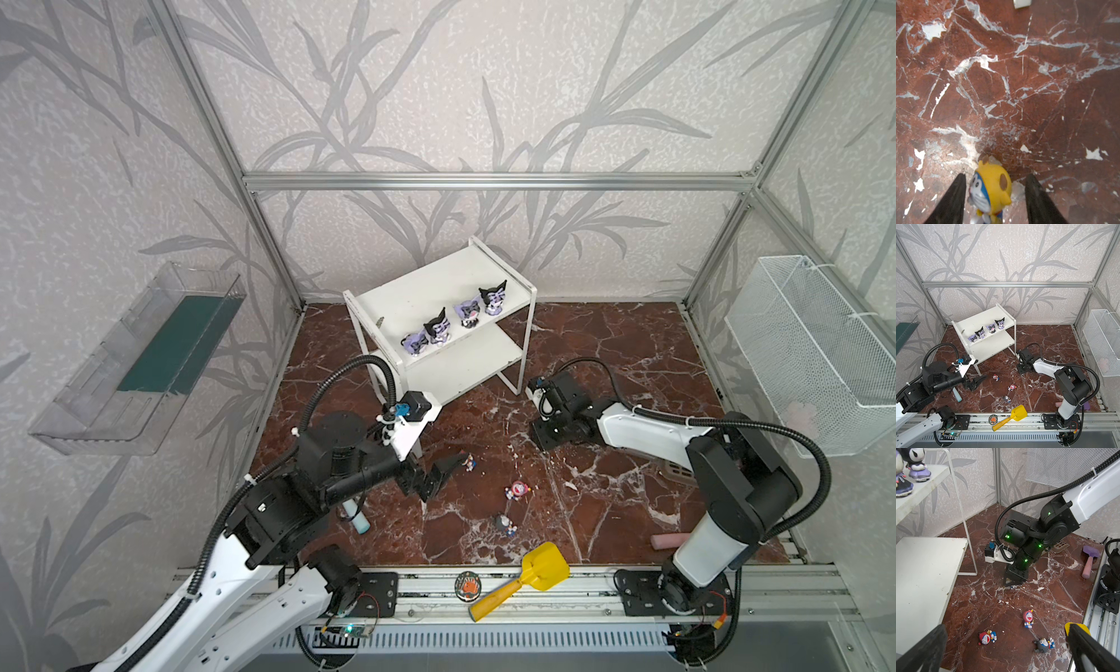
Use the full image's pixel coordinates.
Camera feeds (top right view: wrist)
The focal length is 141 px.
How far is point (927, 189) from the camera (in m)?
0.121
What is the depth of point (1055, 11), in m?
0.108
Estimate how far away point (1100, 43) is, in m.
0.104
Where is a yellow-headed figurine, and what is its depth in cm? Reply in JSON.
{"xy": [991, 188], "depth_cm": 8.3}
